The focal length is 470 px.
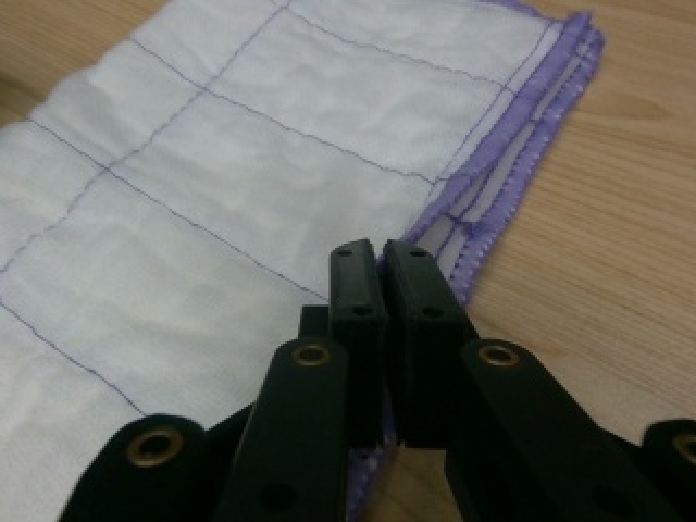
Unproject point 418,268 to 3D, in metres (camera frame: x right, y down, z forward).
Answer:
(0.012, 0.001, 0.085)

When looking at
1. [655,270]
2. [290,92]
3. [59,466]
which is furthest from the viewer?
[290,92]

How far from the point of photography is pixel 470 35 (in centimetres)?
17.8

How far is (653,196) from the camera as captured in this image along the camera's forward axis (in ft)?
0.453

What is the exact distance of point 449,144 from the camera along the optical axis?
15.0 cm

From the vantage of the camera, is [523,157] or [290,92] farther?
[290,92]

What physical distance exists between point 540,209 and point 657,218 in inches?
1.24

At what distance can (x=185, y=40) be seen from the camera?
0.186 meters

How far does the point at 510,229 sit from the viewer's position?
13.4cm

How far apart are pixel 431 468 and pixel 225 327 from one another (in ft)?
0.197

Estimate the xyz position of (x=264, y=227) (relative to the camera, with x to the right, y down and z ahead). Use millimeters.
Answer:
(-24, -10, 137)

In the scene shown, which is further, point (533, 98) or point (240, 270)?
point (533, 98)

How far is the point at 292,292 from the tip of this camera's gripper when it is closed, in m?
0.023

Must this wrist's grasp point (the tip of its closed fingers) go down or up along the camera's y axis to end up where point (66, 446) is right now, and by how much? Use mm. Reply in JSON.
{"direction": "down", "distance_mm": 37}

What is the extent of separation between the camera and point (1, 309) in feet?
0.414

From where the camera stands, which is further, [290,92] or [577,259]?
[290,92]

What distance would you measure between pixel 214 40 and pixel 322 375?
16.7 cm

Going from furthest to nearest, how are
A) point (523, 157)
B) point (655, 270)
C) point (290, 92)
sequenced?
point (290, 92) > point (523, 157) > point (655, 270)

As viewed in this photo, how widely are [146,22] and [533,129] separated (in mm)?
157

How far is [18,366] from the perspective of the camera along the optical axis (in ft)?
0.386

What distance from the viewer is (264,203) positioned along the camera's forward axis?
141 millimetres

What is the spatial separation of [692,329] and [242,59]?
6.53 inches

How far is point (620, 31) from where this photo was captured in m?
0.177

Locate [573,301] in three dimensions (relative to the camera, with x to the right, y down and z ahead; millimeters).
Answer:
(57, 10, 122)

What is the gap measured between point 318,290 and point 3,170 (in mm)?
119

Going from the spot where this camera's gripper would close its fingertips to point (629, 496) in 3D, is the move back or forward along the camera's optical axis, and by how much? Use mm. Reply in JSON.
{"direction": "back", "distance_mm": 66}

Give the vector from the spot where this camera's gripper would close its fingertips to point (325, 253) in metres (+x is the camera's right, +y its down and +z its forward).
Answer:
(-0.011, -0.008, 0.014)
